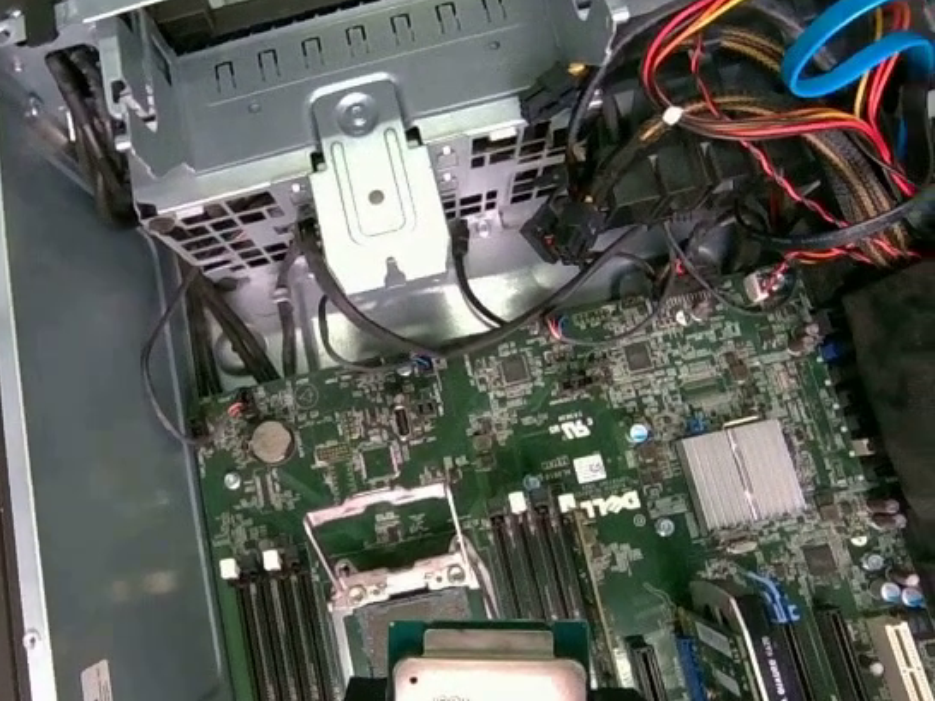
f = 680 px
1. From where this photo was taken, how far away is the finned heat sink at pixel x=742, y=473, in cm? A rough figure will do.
30
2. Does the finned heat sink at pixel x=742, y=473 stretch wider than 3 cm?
yep
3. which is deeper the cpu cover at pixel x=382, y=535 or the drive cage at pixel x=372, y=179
cpu cover
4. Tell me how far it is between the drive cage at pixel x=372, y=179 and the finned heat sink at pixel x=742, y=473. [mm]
207
